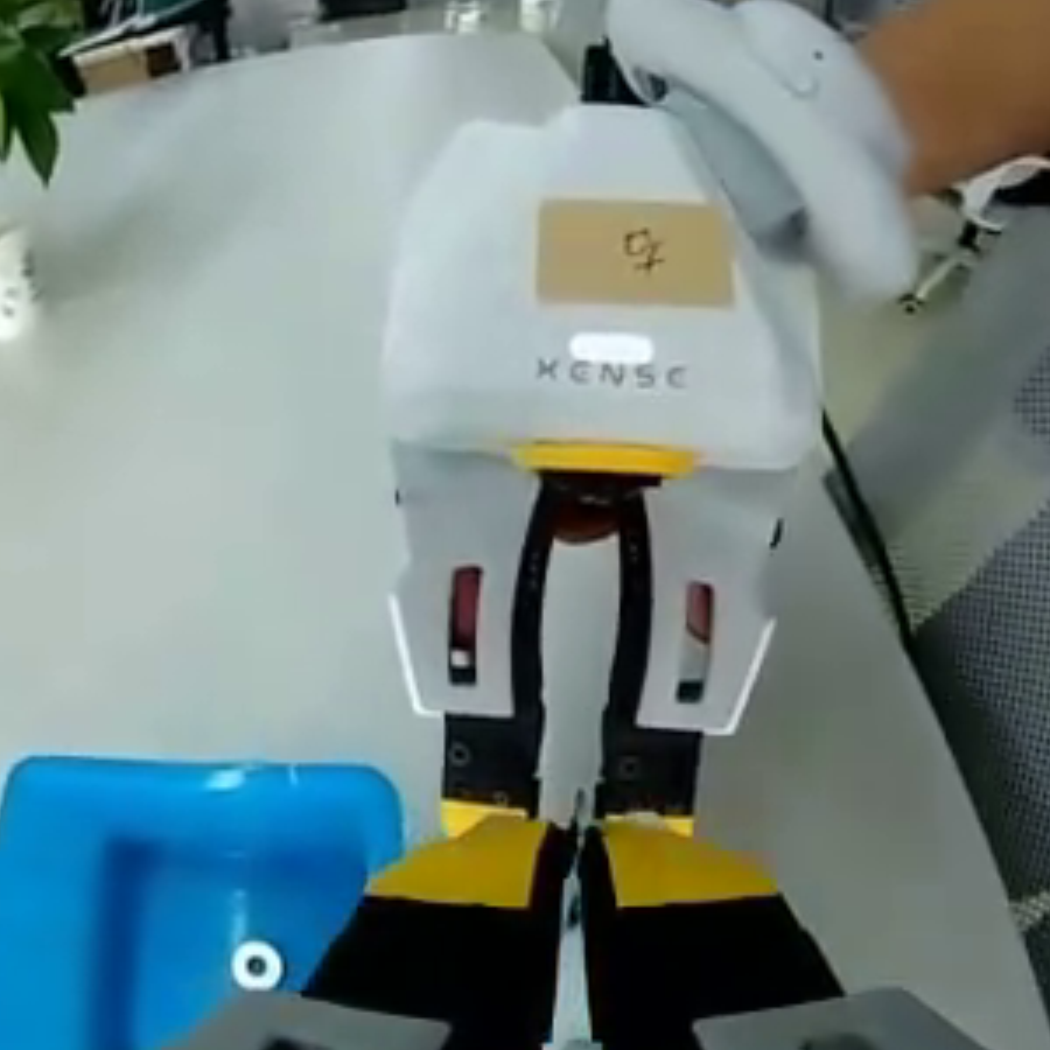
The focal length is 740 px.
Q1. Length of the tan sticker? Reply in plain English.
A1. Judging from the image, the tan sticker is about 25mm long.

Q2. How far back from the lens is the tan sticker? Reply in plain English.
A2. In camera coordinates, the tan sticker has a depth of 92mm.

Q3. What is the depth value of the blue container? Reply in plain English.
A3. Seen from the camera, the blue container lies at a depth of 187mm.

Q4. What's the spatial distance between the blue container at (138, 869) and the tan sticker at (603, 250)? Reply in plain English.
A4. The distance of the blue container at (138, 869) from the tan sticker at (603, 250) is about 231mm.

